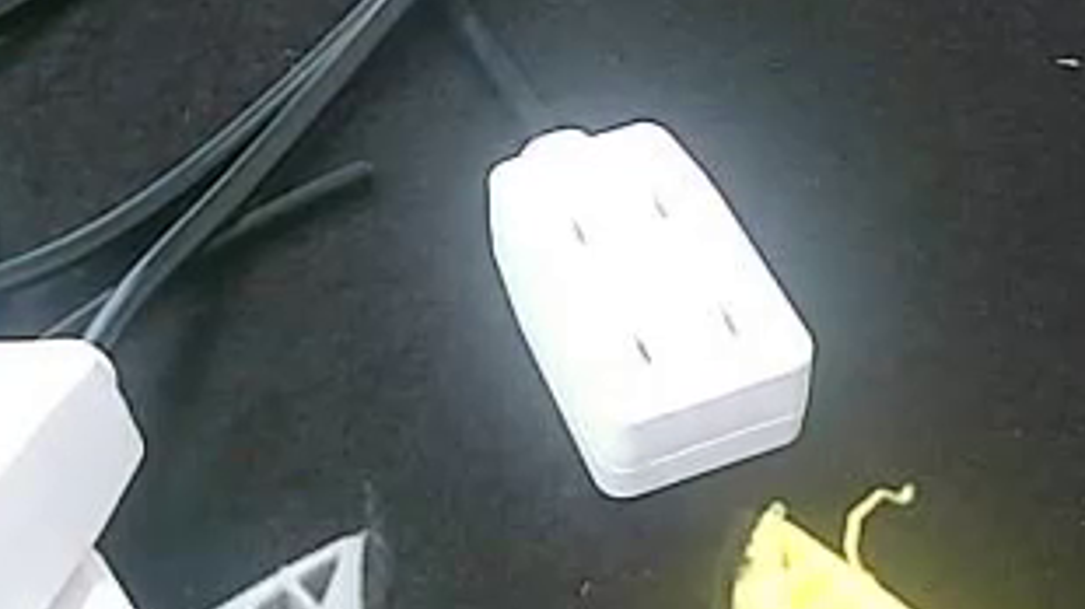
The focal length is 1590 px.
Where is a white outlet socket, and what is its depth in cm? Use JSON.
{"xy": [652, 306], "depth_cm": 20.5}
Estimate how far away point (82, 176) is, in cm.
24.5
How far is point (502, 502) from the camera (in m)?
0.213
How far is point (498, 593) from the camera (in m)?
0.205
